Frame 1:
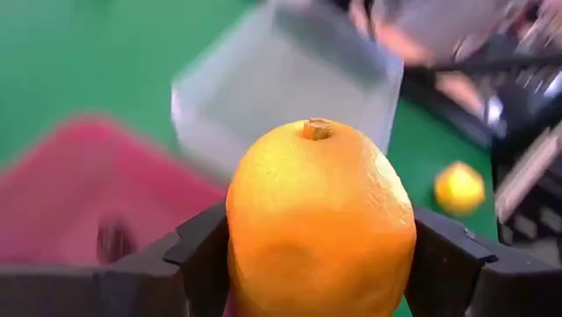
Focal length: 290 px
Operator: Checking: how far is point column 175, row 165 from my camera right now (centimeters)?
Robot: Somewhere near 19.5 cm.
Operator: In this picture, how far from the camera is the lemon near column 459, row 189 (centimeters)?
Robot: 33.7 cm.
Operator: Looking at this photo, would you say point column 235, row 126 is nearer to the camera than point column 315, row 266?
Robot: No
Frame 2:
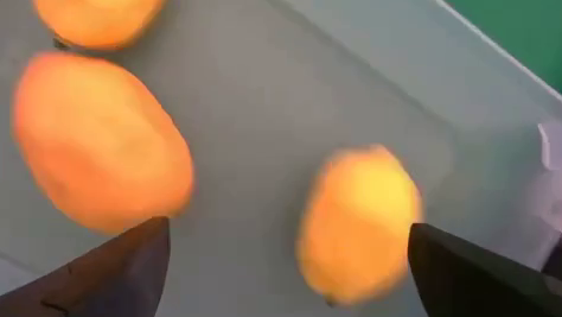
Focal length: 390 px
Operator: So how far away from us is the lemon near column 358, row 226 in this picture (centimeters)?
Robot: About 15.6 cm.
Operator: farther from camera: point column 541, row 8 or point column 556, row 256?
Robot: I'd go with point column 541, row 8.
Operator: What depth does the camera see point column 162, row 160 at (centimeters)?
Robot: It's roughly 13.6 cm from the lens.
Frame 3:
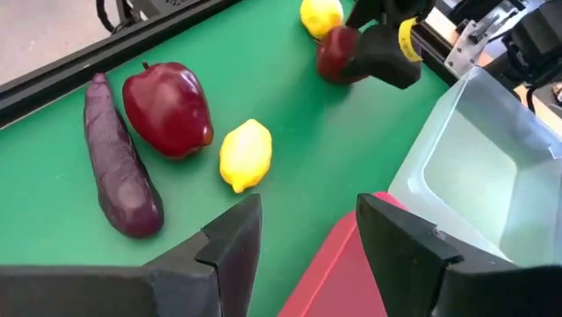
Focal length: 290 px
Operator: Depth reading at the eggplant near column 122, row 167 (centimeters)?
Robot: I'd say 21.8 cm.
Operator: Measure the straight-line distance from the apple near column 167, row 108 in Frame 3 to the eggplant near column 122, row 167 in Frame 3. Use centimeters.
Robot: I get 5.8 cm.
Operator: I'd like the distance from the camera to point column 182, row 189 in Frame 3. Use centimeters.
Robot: Its depth is about 26.6 cm.
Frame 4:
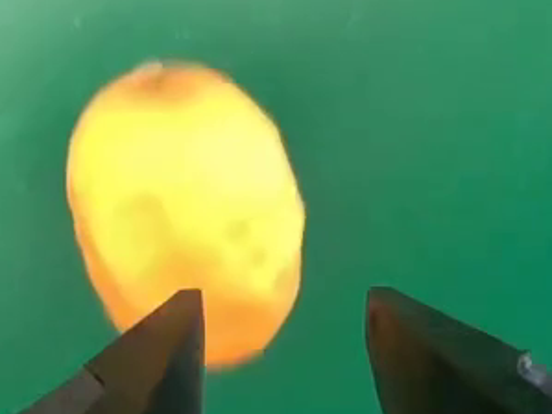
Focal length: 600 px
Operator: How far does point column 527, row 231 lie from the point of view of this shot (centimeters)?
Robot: 21.7 cm or so.
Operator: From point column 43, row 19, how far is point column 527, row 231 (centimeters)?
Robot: About 17.2 cm apart.
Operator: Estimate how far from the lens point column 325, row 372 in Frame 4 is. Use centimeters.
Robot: That's 21.7 cm.
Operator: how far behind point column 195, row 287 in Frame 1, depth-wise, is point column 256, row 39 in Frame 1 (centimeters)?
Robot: 29.5 cm farther.
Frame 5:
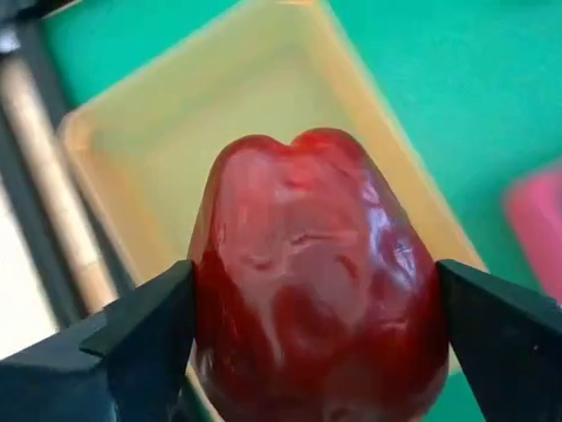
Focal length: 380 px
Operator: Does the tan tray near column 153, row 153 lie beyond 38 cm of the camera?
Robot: No
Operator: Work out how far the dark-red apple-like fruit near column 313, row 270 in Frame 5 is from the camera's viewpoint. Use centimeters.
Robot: 8.3 cm, roughly.
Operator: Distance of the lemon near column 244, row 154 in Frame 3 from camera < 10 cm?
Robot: No
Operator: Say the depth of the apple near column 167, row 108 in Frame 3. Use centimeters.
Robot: About 22.8 cm.
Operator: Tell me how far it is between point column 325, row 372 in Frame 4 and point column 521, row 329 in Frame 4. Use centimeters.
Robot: My estimate is 7.7 cm.
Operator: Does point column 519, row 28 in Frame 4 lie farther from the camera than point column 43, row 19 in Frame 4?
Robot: Yes
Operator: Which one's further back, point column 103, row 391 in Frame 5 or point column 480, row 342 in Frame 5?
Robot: My answer is point column 480, row 342 in Frame 5.
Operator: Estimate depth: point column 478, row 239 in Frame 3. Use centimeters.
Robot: It's about 28.7 cm away.
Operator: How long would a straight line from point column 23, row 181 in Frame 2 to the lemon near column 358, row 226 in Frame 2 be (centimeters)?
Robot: It's about 15.0 cm.
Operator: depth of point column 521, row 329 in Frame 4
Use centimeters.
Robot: I'd estimate 23.1 cm.
